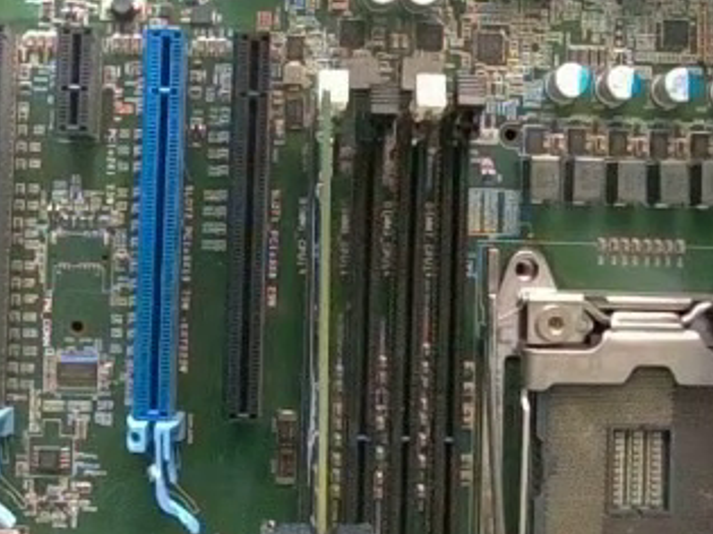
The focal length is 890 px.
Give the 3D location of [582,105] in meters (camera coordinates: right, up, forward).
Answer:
(0.056, 0.040, 0.224)

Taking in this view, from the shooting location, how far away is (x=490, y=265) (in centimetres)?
22.0

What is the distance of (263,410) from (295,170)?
0.059 meters

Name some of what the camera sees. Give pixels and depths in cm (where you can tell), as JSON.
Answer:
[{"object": "CPU socket", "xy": [653, 446], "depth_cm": 22.6}, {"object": "ram", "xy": [324, 256]}]

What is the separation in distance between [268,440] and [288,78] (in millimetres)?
88

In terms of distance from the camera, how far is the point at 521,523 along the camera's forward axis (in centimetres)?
22.0

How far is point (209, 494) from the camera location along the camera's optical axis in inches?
8.51

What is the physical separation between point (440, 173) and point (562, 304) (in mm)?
43

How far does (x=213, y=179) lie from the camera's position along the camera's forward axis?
215 mm

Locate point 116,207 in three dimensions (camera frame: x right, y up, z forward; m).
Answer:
(-0.058, 0.015, 0.212)

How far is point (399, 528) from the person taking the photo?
0.717 ft

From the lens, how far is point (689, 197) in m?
0.224

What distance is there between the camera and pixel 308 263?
21.6 centimetres

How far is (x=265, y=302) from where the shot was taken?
0.701 ft
